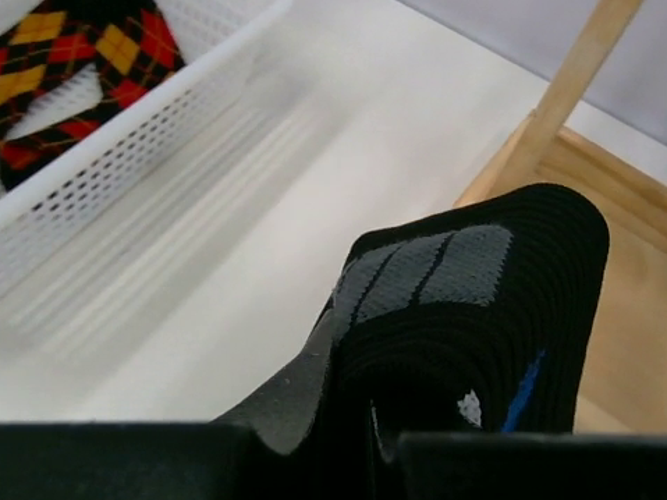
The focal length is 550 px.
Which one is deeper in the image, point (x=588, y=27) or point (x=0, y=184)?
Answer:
point (x=0, y=184)
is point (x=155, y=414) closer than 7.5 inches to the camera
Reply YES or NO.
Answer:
NO
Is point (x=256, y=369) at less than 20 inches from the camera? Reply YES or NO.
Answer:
YES
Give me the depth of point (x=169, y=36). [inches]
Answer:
19.0 inches
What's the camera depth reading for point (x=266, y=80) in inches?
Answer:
20.0 inches
